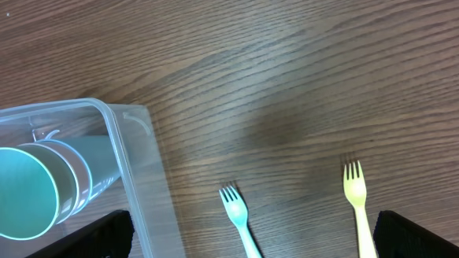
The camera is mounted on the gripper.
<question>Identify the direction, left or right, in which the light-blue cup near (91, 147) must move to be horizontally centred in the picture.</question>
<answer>right</answer>
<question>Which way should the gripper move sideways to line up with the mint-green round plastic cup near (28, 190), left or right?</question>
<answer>left</answer>
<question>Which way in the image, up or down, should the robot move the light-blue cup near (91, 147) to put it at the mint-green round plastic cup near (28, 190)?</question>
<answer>down</answer>
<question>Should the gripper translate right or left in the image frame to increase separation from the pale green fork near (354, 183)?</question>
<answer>left</answer>
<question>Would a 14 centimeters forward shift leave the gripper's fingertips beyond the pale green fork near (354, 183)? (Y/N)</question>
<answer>N</answer>
